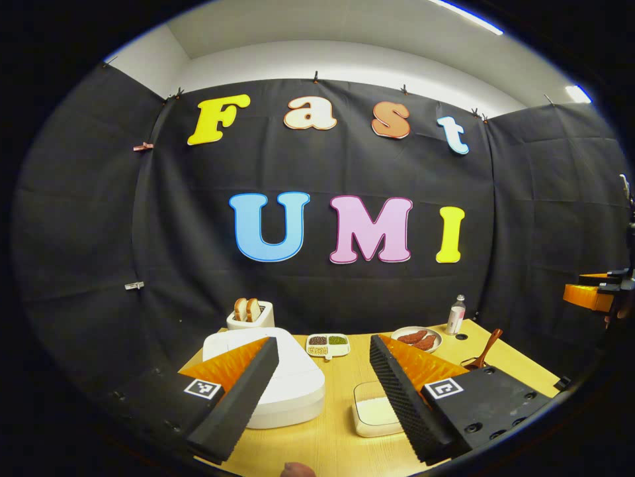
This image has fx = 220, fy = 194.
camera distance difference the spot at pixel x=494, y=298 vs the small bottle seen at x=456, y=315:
18.2 centimetres
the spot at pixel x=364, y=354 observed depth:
62.7 centimetres
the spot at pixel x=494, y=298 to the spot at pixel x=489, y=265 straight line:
22.1 centimetres
